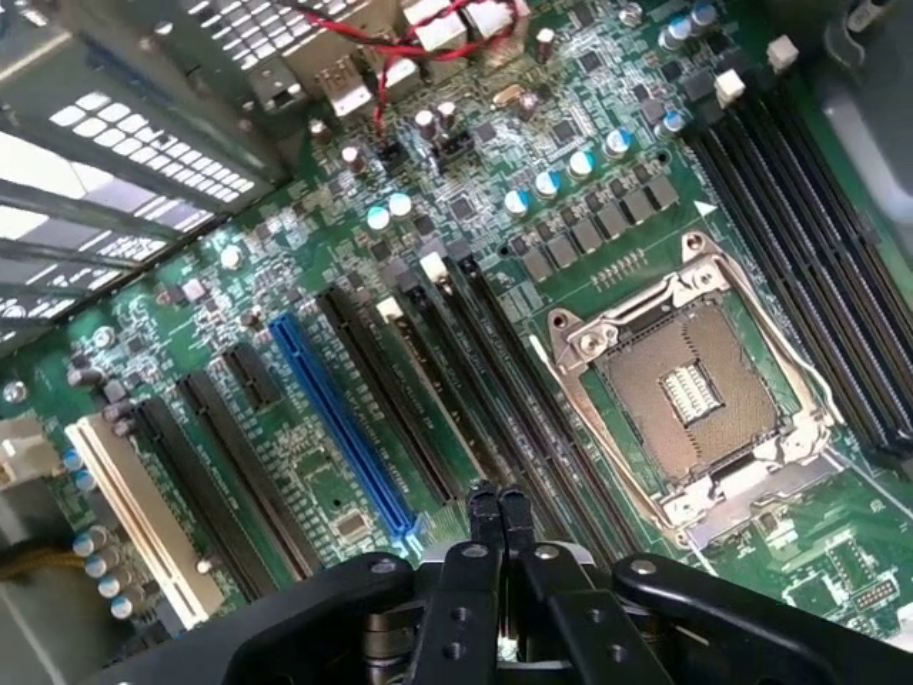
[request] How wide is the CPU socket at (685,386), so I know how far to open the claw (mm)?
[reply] 78 mm
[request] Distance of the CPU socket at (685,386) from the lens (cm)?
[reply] 20.5 cm
